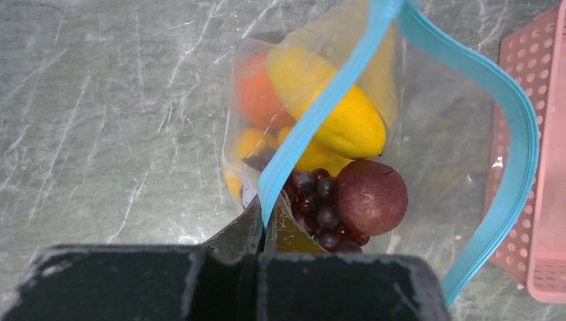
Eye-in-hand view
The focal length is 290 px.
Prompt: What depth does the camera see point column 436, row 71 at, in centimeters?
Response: about 34.5 cm

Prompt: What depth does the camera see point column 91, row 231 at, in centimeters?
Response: about 34.9 cm

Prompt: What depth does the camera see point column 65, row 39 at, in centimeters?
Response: about 33.1 cm

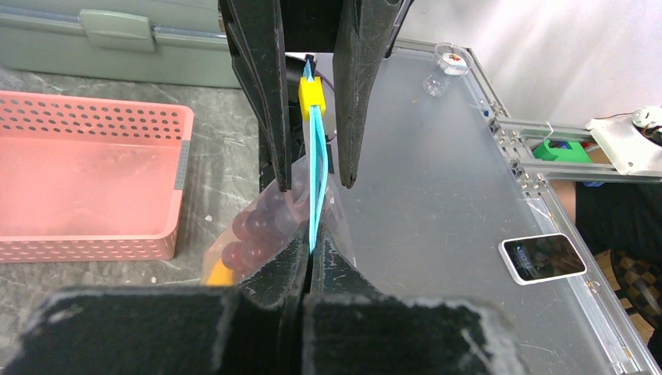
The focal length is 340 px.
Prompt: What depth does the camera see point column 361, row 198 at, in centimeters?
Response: about 56.4 cm

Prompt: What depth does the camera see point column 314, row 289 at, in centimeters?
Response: about 7.9 cm

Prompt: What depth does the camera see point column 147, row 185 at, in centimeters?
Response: about 48.8 cm

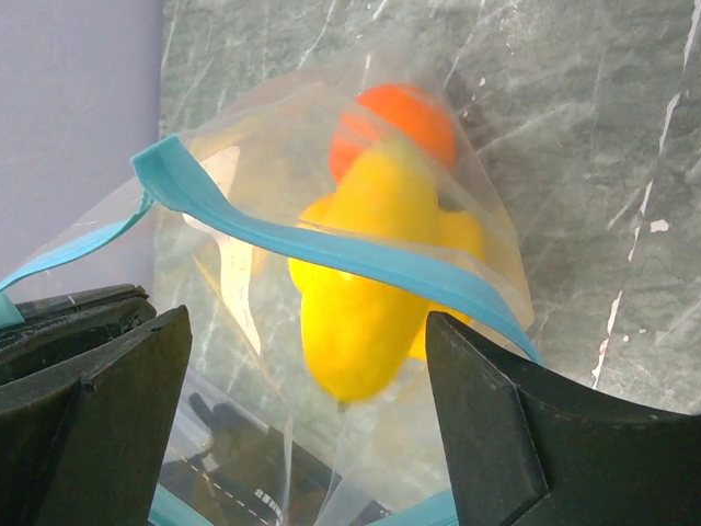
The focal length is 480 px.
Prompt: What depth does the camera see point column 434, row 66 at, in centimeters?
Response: about 31.4 cm

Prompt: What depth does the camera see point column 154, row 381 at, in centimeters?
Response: about 11.6 cm

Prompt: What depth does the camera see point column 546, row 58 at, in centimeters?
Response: about 26.9 cm

